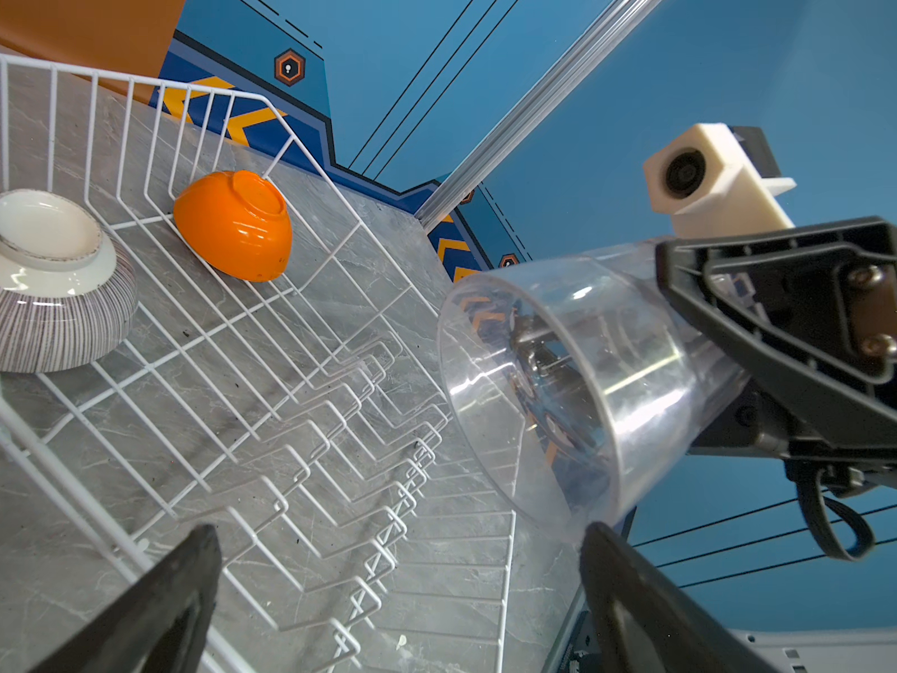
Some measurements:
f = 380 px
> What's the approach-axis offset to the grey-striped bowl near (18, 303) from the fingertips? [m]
Around 0.126 m to go.
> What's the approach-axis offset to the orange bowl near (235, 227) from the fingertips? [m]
Around 0.290 m to go.
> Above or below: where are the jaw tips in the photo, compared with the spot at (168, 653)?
The jaw tips appear above the spot at (168, 653) in the photo.
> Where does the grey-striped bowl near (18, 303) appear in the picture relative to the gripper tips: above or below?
The grey-striped bowl near (18, 303) appears above the gripper tips in the picture.
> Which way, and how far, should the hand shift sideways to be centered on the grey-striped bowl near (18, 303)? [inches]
Close to 8.0 in to the left.
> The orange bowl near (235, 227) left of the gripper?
Yes.
